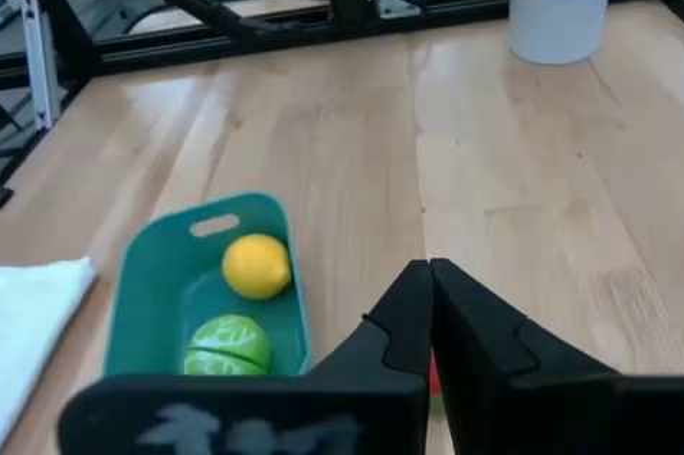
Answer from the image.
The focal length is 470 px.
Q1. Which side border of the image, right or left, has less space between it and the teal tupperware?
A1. left

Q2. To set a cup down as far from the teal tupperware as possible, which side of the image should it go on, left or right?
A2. right

